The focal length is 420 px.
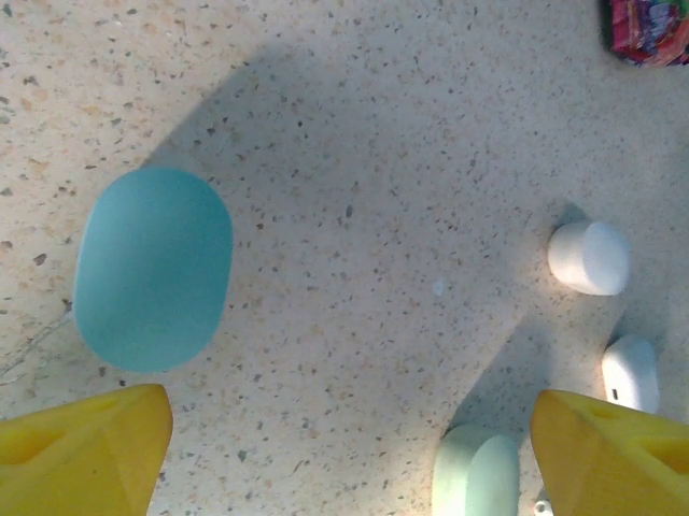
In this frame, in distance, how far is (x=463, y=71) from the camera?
0.22 m

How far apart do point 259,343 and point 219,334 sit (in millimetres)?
16

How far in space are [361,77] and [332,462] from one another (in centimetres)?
16.8

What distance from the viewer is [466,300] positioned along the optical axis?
0.22 meters

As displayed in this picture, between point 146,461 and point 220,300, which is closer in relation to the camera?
point 146,461

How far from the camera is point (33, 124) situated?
0.12 m

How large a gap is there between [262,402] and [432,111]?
15.7cm

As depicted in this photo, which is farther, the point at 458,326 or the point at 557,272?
the point at 557,272

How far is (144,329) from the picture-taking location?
4.51 inches

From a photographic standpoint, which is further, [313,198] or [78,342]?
[313,198]

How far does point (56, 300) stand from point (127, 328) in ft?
0.10

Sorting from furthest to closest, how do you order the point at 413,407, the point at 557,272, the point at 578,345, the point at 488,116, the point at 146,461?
1. the point at 578,345
2. the point at 557,272
3. the point at 488,116
4. the point at 413,407
5. the point at 146,461

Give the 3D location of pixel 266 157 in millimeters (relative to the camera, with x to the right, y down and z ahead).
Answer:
(-30, -39, 162)

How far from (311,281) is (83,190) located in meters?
0.09

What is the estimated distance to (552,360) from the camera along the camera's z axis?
26.2cm

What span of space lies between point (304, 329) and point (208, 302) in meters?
0.05

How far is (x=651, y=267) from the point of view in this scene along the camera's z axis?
33.9 centimetres

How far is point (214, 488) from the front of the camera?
149 mm

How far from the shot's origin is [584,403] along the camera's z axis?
80mm

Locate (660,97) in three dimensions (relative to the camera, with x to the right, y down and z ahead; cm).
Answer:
(26.8, -13.6, 35.2)

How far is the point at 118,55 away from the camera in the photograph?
13.5 cm

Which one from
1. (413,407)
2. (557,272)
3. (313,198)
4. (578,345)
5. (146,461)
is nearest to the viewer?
(146,461)

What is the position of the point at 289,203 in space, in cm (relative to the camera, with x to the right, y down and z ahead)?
(-2.2, -2.1, 16.7)
